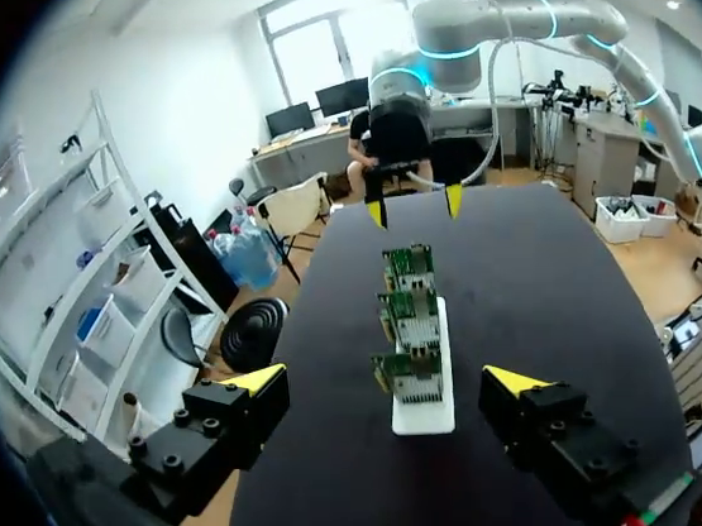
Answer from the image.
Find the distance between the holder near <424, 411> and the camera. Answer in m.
0.293 m

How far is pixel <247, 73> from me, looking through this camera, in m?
2.505 m

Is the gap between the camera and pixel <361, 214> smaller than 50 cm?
no

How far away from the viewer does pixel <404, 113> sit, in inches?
11.0 in

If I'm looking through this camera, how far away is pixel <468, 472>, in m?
0.216 m

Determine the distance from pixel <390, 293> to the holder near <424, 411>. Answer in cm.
16.5 cm

